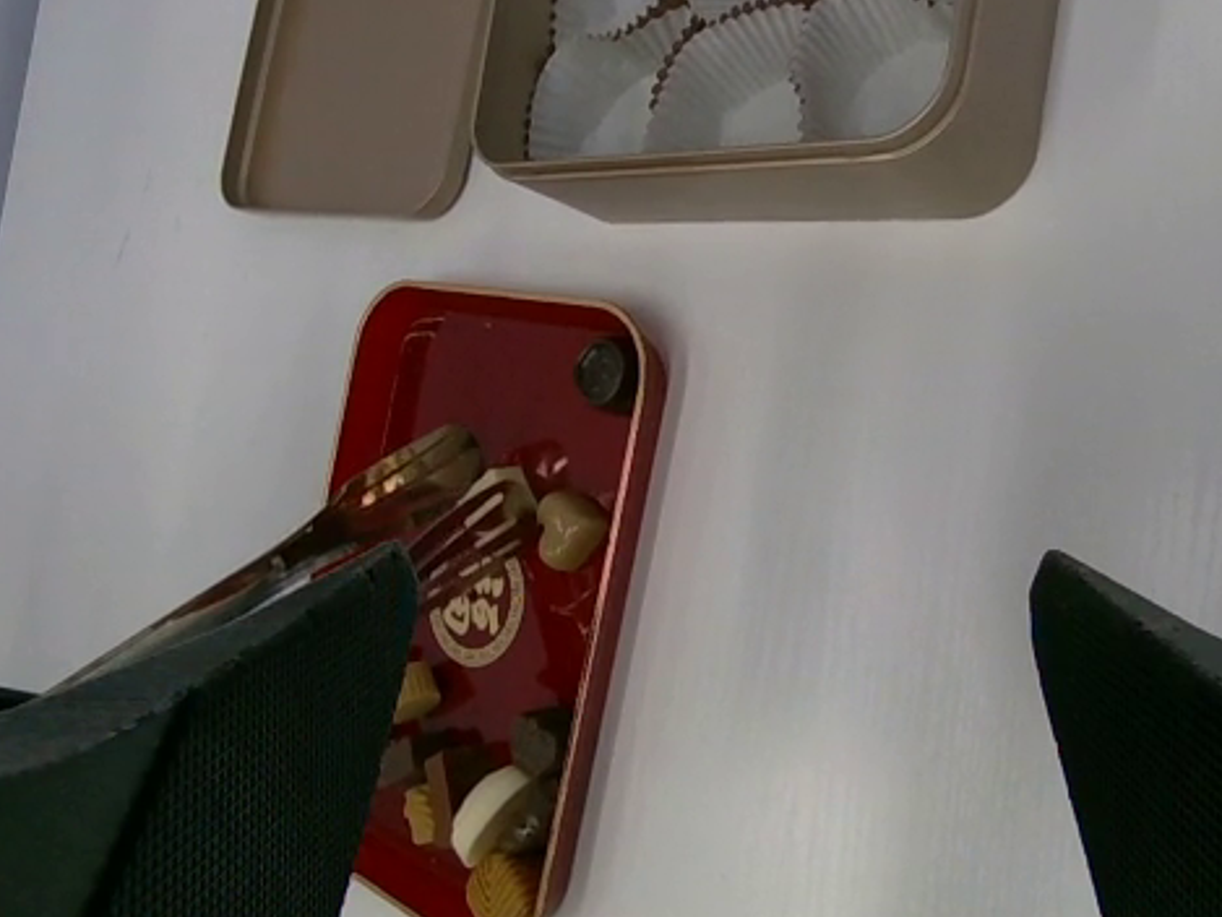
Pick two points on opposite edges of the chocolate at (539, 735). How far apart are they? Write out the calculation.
Actual span ≈ 2.2 cm
Edge pixels: (532, 774), (545, 710)
Apparent span = √((545 − 532)² + (774 − 710)²) = 65 px
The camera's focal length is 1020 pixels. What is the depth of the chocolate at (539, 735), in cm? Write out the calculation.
Depth = focal length × actual span ÷ apparent span = 1020 × 2.2 ÷ 65 = 34.5 cm
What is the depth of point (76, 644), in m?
0.593
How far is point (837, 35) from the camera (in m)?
0.309
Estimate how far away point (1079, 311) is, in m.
0.282
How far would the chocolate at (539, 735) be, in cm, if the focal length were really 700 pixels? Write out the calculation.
Depth = focal length × actual span ÷ apparent span = 700 × 2.2 ÷ 65 = 23.7 cm
